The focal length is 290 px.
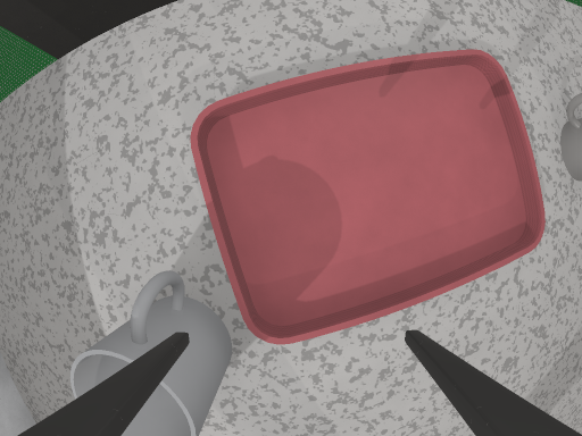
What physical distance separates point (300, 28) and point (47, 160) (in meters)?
0.296

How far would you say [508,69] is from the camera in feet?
0.717

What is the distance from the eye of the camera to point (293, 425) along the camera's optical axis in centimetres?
23.9

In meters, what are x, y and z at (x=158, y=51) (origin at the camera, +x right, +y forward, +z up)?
(-0.127, 0.224, 0.160)

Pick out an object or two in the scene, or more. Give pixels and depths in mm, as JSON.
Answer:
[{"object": "mug", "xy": [185, 375], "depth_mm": 144}, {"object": "tray", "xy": [366, 189], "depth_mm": 224}]

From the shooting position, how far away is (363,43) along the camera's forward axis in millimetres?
221

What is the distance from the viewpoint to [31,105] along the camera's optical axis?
0.749 ft

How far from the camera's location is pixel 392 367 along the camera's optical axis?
0.234m

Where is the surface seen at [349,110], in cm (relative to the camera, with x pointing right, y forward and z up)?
(4.8, 22.2, 8.8)

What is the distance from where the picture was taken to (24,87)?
0.228m

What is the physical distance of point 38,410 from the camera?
0.816 feet

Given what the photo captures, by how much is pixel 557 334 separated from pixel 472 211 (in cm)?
23.1

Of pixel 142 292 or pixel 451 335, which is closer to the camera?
pixel 142 292

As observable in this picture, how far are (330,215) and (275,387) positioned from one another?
6.59 inches

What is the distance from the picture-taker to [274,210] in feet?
0.742

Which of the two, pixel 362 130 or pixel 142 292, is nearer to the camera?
pixel 142 292

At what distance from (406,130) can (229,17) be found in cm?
19.4
